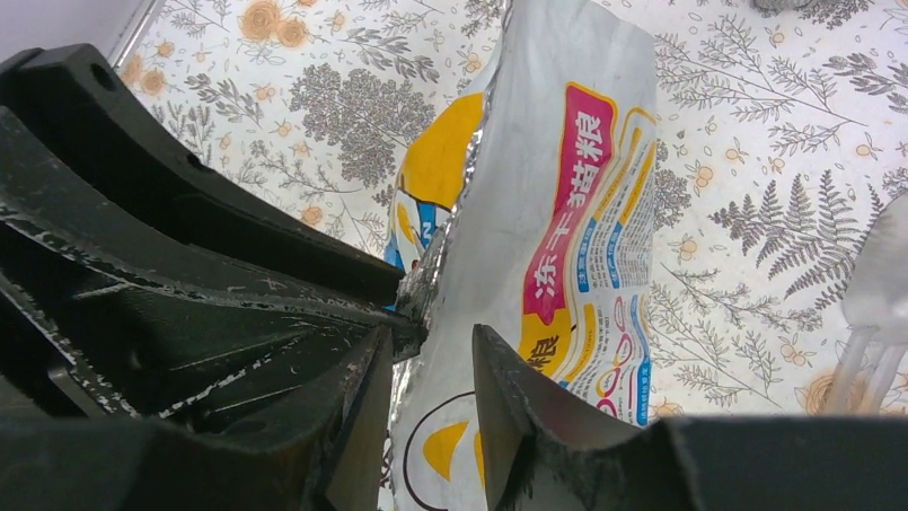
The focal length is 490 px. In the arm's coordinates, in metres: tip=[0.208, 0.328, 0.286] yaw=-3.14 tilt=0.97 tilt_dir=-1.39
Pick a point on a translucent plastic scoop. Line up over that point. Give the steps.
Translucent plastic scoop: at (876, 293)
Spot straight below the gripper: (446, 333)
Gap right in the image ≈ 0.264 m
Gap up in the image ≈ 0.021 m
Image right, in the arm's axes = (cos(yaw), sin(yaw)) = (cos(-3.14), sin(-3.14)) = (-1.000, -0.002)
Image up, in the arm's axes = (-sin(yaw), cos(yaw)) = (0.002, -1.000)
Move = gap right × image right + gap up × image up = 0.264 × (-1.000, -0.002) + 0.021 × (0.002, -1.000) = (-0.264, -0.022) m
Goal = tip + move = (0.208, 0.328) + (-0.264, -0.022) = (-0.056, 0.306) m
Distance to move = √((-0.264)² + (-0.022)²) = 0.265 m
Already lined up (within 0.02 m)? 0.265 ≥ 0.02, so no
